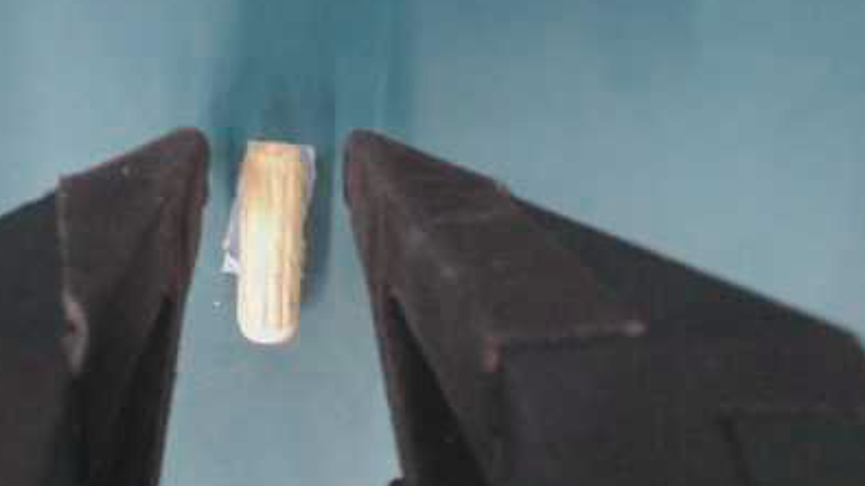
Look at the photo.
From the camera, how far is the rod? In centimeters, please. Roughly 17.0 centimetres.
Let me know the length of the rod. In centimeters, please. Roughly 2.4 centimetres.
